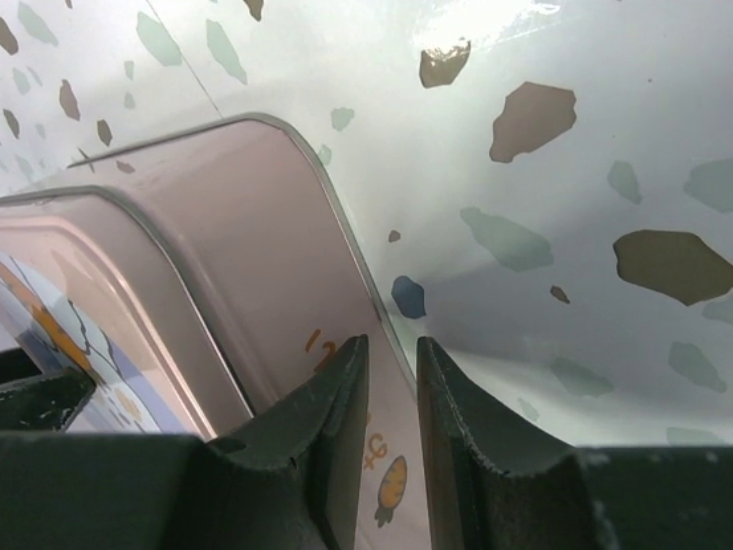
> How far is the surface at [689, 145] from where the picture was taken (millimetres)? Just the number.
81
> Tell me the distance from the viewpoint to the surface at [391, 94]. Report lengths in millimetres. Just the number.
113
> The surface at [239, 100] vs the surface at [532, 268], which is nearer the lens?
surface at [532, 268]
